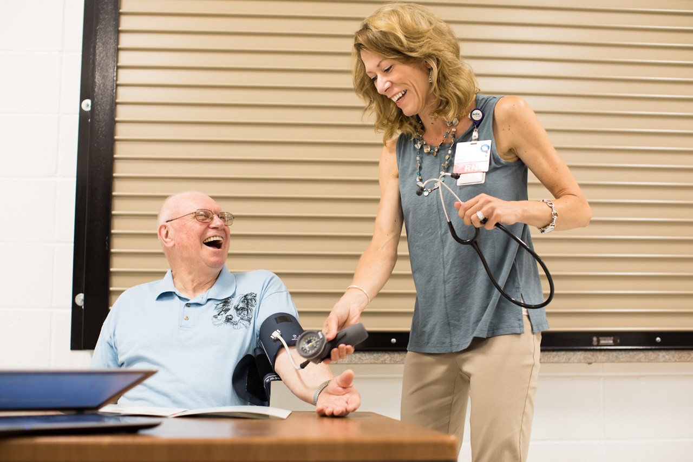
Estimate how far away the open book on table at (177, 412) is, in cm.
121.0
